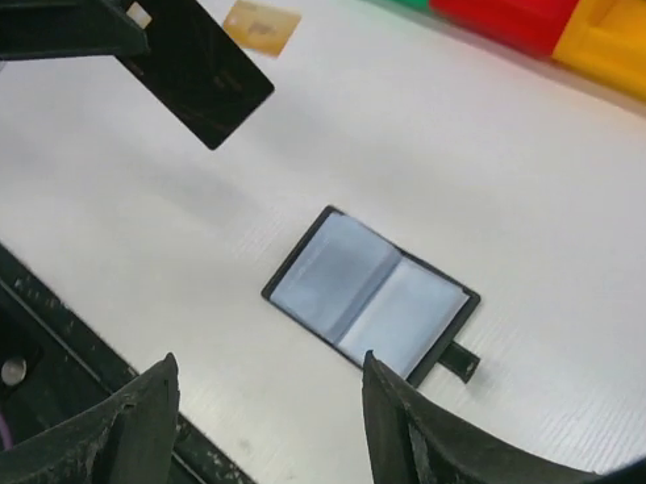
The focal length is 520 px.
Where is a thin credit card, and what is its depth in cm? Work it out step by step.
Location: (195, 67)
Edge pixels: (151, 92), (218, 25)
Size in pixels = sqrt((218 - 151)^2 + (92 - 25)^2) = 95 px
Physical size: about 5.1 cm
Distance = focal length * physical size / size in pixels = 520 * 5.1 / 95 = 27.9 cm
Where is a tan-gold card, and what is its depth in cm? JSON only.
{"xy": [262, 28], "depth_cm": 54.5}
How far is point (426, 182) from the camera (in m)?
0.451
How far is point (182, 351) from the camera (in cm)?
47.8
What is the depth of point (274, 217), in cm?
48.5
